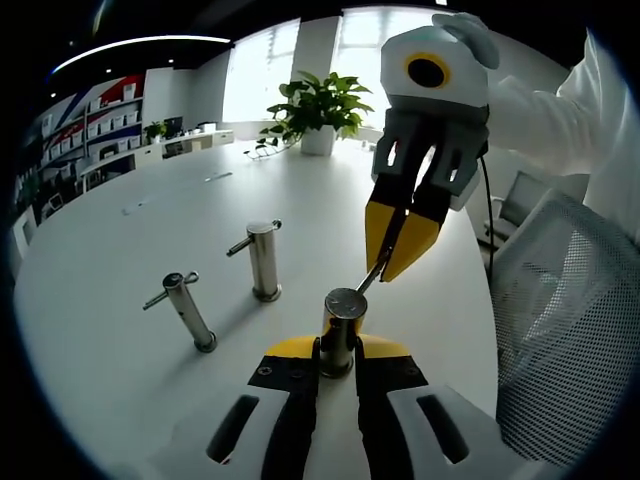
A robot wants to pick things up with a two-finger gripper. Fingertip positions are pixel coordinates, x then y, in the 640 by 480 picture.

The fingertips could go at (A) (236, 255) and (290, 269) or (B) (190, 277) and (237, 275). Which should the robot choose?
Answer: A

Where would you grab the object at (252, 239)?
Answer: [[233, 262], [283, 276]]

